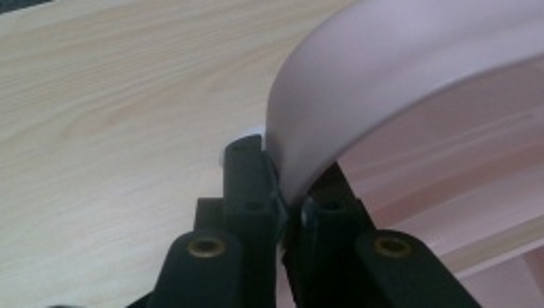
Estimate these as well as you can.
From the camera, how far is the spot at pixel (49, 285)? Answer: 0.300 m
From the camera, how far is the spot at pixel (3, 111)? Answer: 0.324 m
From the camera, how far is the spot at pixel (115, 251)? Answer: 0.313 m
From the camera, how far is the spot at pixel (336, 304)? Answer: 0.084 m
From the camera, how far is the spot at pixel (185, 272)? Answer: 0.066 m
